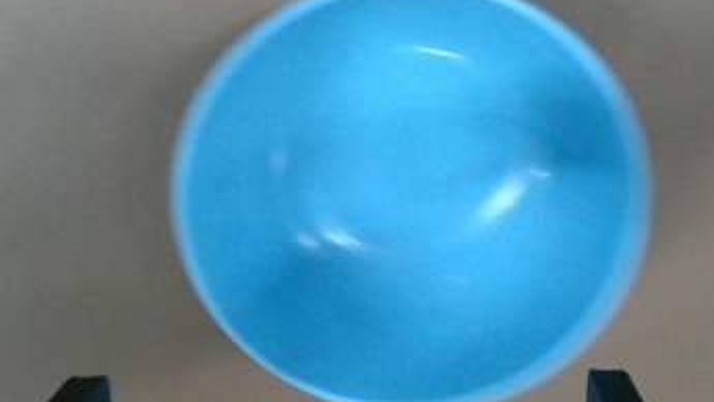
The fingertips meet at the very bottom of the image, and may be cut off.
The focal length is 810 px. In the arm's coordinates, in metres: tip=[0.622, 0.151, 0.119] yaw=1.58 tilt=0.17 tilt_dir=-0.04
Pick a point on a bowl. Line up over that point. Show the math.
Bowl: at (412, 189)
Going straight down, the gripper lands at: (375, 186)
Gap right in the picture ≈ 0.013 m
Gap up in the picture ≈ -0.002 m
Picture right, in the arm's axes = (cos(yaw), sin(yaw)) = (cos(1.58), sin(1.58)) = (-0.009, 1.000)
Picture up, in the arm's axes = (-sin(yaw), cos(yaw)) = (-1.000, -0.009)
Move = gap right · picture right + gap up · picture up = 0.013 · (-0.009, 1.000) + (-0.002) · (-1.000, -0.009) = (0.002, 0.013) m
Target = tip + move = (0.622, 0.151) + (0.002, 0.013) = (0.624, 0.164) m
Distance to move = √(0.002² + 0.013²) = 0.013 m
Lined up to begin with (within 0.02 m)? 0.013 < 0.02, so yes
